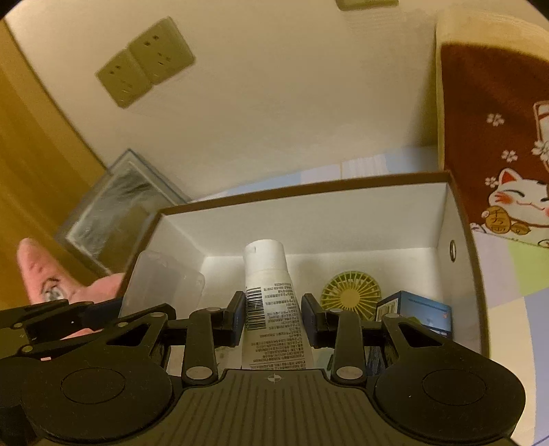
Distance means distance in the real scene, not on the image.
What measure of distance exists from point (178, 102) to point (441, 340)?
43.0 cm

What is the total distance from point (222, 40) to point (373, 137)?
27.3 cm

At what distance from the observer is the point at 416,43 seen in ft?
0.763

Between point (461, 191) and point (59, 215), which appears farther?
point (59, 215)

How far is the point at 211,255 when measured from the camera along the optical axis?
38.7 centimetres

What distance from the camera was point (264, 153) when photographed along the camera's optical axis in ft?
1.383

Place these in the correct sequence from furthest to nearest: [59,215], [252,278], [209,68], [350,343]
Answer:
1. [59,215]
2. [209,68]
3. [252,278]
4. [350,343]

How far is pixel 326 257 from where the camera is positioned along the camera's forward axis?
311 mm

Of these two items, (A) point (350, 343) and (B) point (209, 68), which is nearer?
(A) point (350, 343)

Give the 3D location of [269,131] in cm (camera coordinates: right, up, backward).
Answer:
(-0.7, 17.0, -38.7)

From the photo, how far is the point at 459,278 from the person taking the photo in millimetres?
167

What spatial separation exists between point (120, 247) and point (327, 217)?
36.5 cm

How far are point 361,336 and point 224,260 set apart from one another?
1.038 ft

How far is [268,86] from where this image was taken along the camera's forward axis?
0.325m

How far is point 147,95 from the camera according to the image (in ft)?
1.098

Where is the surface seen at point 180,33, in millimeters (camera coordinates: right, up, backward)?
(-131, 285, -256)

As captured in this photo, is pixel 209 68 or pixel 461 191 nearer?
pixel 461 191

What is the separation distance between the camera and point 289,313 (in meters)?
0.126

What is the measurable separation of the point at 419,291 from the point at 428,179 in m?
0.122

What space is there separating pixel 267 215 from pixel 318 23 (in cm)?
26.2

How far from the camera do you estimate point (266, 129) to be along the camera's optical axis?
1.262ft

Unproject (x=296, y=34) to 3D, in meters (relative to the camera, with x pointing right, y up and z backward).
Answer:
(0.029, 0.266, -0.257)

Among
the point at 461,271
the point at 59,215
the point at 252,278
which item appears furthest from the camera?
the point at 59,215
